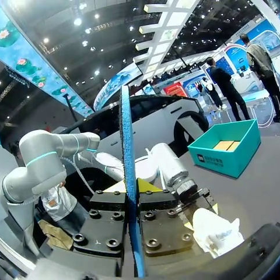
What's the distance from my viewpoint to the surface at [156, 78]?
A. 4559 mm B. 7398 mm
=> B. 7398 mm
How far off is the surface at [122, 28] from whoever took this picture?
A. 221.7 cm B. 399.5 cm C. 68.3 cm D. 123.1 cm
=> B. 399.5 cm
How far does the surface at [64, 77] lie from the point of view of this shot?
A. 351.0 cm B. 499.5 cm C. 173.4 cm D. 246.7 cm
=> B. 499.5 cm
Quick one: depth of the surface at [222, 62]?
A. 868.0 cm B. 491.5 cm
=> B. 491.5 cm
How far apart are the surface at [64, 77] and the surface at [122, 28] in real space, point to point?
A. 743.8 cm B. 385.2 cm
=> B. 385.2 cm
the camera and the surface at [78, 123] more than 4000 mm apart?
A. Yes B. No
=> B. No
